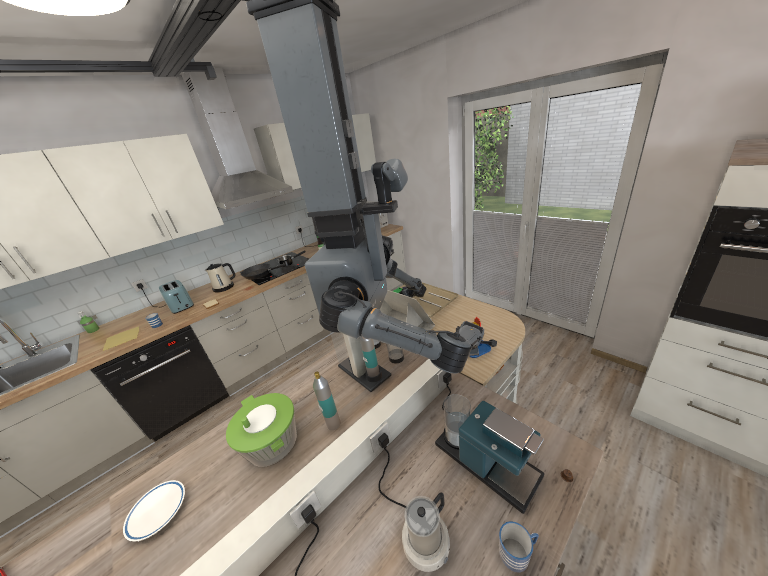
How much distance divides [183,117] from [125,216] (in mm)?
957

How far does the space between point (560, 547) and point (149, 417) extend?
8.889 ft

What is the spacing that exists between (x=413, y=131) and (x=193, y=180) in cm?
203.1

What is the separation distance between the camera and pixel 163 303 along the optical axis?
2540 mm

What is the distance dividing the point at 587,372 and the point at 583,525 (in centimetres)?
118.7

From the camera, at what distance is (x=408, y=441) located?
1.114 metres

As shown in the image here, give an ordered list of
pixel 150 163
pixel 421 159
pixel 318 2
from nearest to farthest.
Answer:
pixel 318 2 < pixel 150 163 < pixel 421 159

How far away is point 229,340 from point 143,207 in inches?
46.39

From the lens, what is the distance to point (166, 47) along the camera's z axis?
131.5 cm

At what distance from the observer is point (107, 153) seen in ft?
6.210

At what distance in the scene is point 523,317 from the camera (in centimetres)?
312.0

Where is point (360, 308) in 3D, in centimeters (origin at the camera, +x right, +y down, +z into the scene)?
(-6.5, 5.7, 80.3)

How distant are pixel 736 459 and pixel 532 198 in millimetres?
2088

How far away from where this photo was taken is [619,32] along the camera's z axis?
1655 mm

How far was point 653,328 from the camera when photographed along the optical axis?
84.23 inches

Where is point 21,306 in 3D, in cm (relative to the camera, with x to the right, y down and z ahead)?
(-253.2, 12.9, 203.3)

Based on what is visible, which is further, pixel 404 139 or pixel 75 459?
pixel 404 139

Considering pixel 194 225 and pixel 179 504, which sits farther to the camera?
pixel 194 225

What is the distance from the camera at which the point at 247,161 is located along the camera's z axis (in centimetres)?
254.3

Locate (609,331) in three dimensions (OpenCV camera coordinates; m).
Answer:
(1.837, 0.354, 2.370)

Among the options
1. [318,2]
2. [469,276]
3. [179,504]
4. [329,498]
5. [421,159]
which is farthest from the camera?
[469,276]

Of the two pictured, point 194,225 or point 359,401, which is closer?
point 359,401

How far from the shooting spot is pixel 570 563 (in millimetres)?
1415
